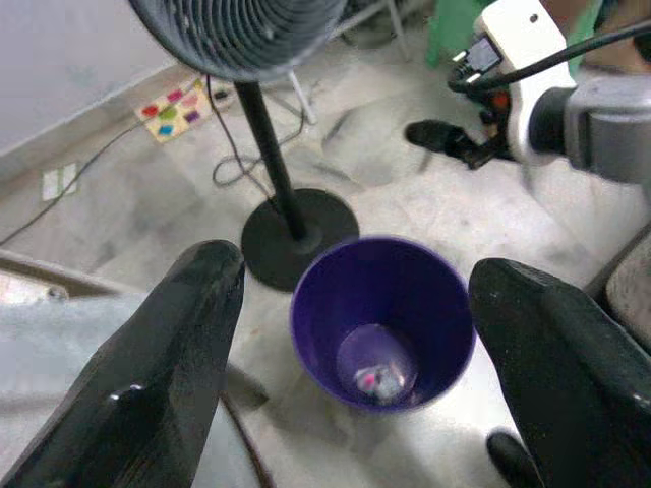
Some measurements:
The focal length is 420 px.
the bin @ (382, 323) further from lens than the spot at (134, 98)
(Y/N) N
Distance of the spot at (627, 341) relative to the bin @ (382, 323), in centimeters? Roughly 82.0 centimeters
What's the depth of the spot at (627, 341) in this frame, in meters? Roughly 0.065 meters
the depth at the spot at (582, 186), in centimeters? Roughly 103.1 centimeters
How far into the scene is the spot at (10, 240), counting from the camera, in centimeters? Roughly 105.7 centimeters
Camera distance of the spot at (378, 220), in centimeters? Roughly 101.4 centimeters
